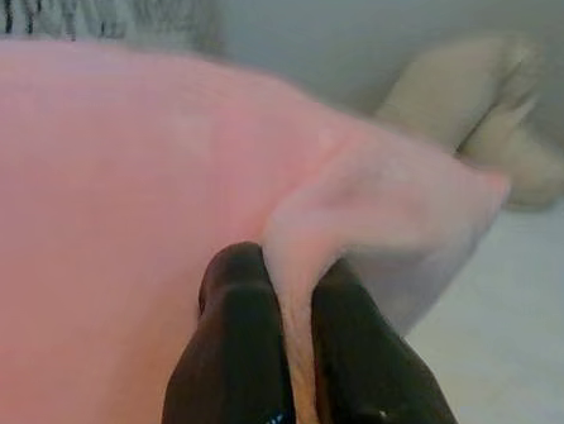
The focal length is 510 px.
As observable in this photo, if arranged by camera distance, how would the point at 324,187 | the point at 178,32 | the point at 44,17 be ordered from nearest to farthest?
the point at 324,187
the point at 44,17
the point at 178,32

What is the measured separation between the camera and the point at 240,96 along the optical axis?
0.151 metres

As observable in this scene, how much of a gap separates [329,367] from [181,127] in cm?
9.5

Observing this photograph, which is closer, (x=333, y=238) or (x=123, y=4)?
(x=333, y=238)

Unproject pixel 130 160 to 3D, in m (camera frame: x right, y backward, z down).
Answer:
(-0.039, -0.130, -0.013)

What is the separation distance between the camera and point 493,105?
0.975 m

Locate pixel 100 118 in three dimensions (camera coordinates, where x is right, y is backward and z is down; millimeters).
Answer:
(-50, -140, -26)

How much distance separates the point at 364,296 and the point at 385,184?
0.205 ft

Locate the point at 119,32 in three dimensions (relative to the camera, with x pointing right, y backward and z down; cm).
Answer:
(-20.4, -64.3, -22.4)

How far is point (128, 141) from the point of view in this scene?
13.5 cm

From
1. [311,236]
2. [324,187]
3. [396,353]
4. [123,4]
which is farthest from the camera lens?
[123,4]

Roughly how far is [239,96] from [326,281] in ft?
0.293

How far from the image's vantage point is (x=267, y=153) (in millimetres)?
135

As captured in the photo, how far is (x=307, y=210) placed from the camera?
3.98 inches

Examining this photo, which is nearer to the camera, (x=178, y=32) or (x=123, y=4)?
(x=123, y=4)

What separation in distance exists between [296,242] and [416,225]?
4.9 cm

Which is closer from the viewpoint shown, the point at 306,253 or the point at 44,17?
the point at 306,253

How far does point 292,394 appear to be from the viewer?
60 millimetres

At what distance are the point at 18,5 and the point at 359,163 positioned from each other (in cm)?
46.3

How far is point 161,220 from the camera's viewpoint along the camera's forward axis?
0.385 ft

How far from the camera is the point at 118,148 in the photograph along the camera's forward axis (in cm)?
13.3

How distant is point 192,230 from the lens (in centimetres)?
11.7

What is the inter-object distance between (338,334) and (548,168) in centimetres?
103.0
